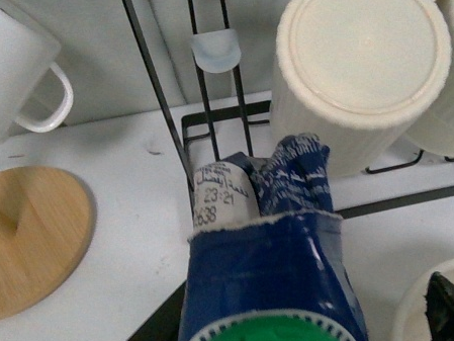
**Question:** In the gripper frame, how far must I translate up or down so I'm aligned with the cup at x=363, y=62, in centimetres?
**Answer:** up 3.2 centimetres

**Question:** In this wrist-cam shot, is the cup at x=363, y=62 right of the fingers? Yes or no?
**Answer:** yes

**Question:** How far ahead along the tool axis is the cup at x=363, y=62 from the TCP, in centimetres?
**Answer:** 9.3 centimetres

